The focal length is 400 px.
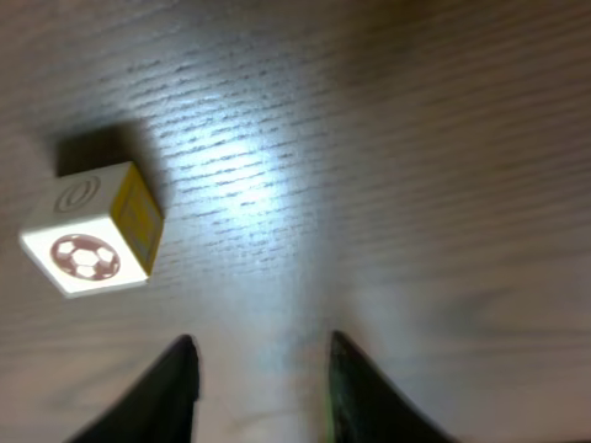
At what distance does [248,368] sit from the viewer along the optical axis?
0.220 meters

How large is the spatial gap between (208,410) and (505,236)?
19.7cm

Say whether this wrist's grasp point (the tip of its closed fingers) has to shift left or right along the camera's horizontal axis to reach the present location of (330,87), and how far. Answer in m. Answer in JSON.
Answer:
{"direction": "right", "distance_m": 0.020}

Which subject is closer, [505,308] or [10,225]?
[10,225]

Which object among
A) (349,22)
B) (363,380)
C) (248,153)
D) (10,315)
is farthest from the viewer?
(10,315)

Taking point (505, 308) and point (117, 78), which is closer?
point (117, 78)

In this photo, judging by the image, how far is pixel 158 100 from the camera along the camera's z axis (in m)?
0.119

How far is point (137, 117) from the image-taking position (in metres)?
0.121

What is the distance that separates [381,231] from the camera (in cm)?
16.0

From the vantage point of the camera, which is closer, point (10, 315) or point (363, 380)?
point (363, 380)

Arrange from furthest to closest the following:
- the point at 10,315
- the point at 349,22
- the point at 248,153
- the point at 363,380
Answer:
the point at 10,315
the point at 248,153
the point at 349,22
the point at 363,380

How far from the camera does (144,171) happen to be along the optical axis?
0.439ft

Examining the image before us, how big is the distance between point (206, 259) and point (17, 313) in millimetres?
100

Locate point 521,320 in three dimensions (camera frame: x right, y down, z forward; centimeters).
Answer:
(11.0, 4.8, 20.6)

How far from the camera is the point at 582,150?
0.144 meters

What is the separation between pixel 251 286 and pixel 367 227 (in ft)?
0.186

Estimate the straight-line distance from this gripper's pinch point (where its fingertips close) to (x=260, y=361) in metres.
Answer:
0.129

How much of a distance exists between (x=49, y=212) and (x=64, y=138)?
26mm

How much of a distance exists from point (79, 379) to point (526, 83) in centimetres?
25.2

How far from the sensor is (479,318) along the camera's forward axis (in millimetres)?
202

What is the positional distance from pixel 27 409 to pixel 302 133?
252 mm

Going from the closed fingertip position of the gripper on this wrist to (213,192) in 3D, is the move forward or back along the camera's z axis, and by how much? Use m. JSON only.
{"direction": "forward", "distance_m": 0.047}

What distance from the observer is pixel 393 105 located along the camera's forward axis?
0.415 ft

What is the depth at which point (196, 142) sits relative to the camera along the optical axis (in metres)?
0.128

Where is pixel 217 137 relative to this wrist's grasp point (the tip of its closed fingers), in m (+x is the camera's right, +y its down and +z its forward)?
(-0.016, -0.062, 0.033)

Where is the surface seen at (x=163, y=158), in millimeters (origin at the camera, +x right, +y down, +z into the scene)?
(-45, -21, 131)

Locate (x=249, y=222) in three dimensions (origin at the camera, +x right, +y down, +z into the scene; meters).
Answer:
(-0.018, 0.000, 0.152)
